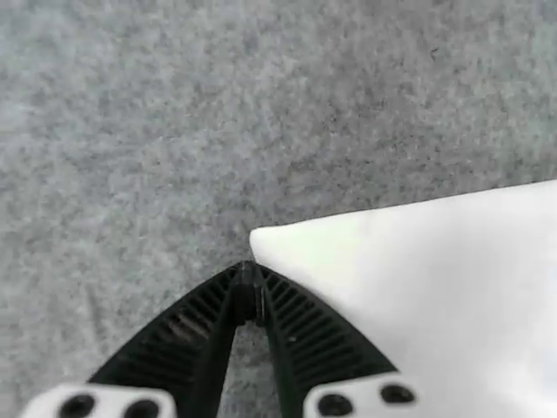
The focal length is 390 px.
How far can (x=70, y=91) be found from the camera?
11.8 centimetres

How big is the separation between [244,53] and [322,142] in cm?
3.7

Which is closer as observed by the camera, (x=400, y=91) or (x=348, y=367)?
(x=348, y=367)

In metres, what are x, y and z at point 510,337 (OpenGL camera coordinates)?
(0.075, -0.041, -0.123)

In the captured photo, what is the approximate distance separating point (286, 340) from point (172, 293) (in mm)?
45

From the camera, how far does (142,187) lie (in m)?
0.121

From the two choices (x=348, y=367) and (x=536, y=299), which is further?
(x=536, y=299)

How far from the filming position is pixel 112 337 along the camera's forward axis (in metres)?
0.120

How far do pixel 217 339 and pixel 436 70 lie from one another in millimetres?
108

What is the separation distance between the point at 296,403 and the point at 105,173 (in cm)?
8.4

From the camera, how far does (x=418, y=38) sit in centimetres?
13.0

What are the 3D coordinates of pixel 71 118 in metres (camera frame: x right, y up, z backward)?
(-0.059, 0.025, -0.118)

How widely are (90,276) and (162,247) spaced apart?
0.88 inches

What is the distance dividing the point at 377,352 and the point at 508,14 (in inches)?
4.79

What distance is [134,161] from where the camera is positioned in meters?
0.120

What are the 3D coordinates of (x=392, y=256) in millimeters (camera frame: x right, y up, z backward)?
(38, -16, -123)

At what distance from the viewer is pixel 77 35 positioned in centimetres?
11.8

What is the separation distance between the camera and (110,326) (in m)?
0.120

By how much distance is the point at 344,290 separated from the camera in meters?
0.121

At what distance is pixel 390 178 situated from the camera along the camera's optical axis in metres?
0.130

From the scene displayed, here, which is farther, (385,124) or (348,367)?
(385,124)
